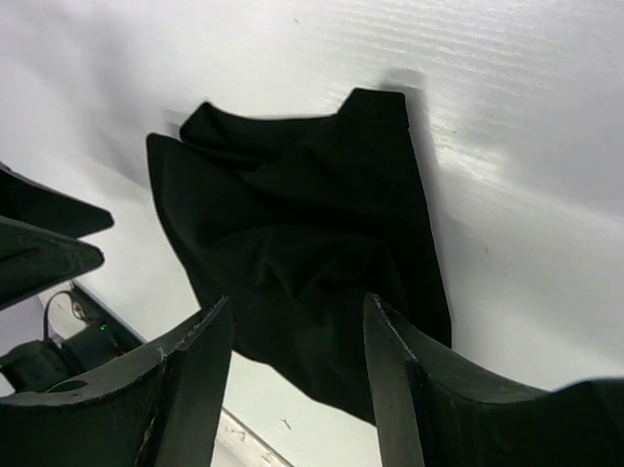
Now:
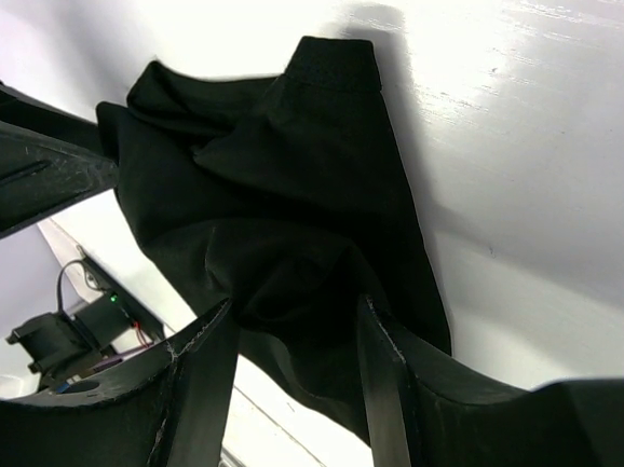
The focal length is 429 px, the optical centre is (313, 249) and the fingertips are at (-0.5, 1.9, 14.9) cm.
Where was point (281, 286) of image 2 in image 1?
[326, 274]
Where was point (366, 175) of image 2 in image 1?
[393, 190]
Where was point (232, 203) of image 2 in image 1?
[277, 214]
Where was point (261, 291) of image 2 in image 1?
[310, 277]
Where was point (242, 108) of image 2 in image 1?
[286, 141]
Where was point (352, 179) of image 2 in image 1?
[382, 193]
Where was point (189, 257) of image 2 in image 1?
[245, 255]
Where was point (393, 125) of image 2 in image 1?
[416, 154]
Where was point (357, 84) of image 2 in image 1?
[393, 123]
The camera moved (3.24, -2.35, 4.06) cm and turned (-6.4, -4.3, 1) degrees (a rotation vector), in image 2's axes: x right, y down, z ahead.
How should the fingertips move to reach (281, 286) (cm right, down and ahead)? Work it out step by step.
In image 1: (326, 274)
Lens distortion: small
Without the rotation = (326, 274) rotated by (6.4, 4.3, -1) degrees = (358, 226)
Shift in x = 358 - 281 = 77 px
Pixels from centre = 358 - 313 = 45 px
Depth = (focal length × move right - pixels from centre × move ahead) / shift = (429 × 3.24 - 45 × 4.06) / 77 = (1389.96 - 182.7) / 77 = 1207.26 / 77 = 15.7 cm
Right of the camera = (x - centre x) × depth / focal length = (281 - 313) × 15.7 / 429 = -1.2 cm
Down from the camera = (y - centre y) × depth / focal length = (286 - 249) × 15.7 / 429 = 1.4 cm
From the fingertips = (right, down, depth) - fingertips = (-1.2, 1.4, 15.7) - (-0.5, 1.9, 14.9) = (-0.7, -0.5, 0.8) cm
Between the fingers? maybe
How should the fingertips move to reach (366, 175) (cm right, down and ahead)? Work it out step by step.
In image 1: (393, 190)
Lens distortion: small
Without the rotation = (393, 190) rotated by (6.4, 4.3, -1) degrees = (428, 137)
Shift in x = 428 - 366 = 62 px
Pixels from centre = 428 - 313 = 115 px
Depth = (focal length × move right - pixels from centre × move ahead) / shift = (429 × 3.24 - 115 × 4.06) / 62 = (1389.96 - 466.9) / 62 = 923.06 / 62 = 14.9 cm
Right of the camera = (x - centre x) × depth / focal length = (366 - 313) × 14.9 / 429 = 1.8 cm
Down from the camera = (y - centre y) × depth / focal length = (175 - 249) × 14.9 / 429 = -2.6 cm
From the fingertips = (right, down, depth) - fingertips = (1.8, -2.6, 14.9) - (-0.5, 1.9, 14.9) = (2.3, -4.5, 0.0) cm
Between the fingers? no
